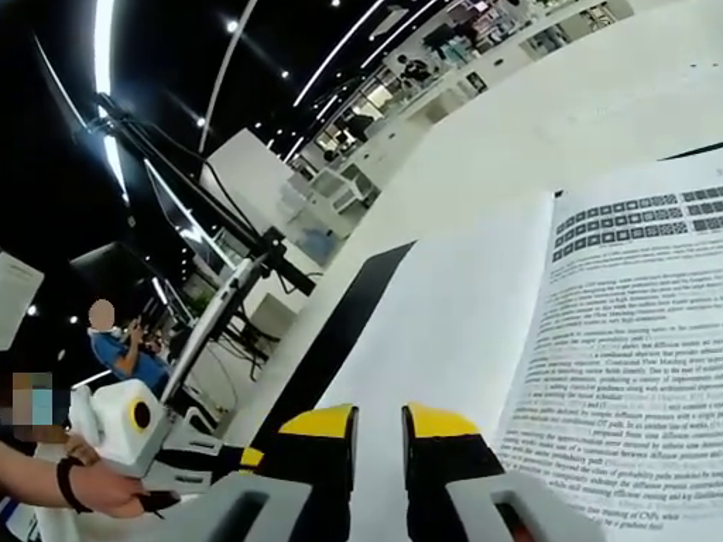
Comparing how far pixel (483, 45) and pixel (301, 232) are from the camera, the farther is pixel (301, 232).
Of pixel (350, 81) and pixel (437, 127), the one nearer the lens is pixel (437, 127).
As the crow flies, pixel (437, 127) to pixel (333, 89) is 5.08m.
From the lens, pixel (620, 287) is about 0.11m away.
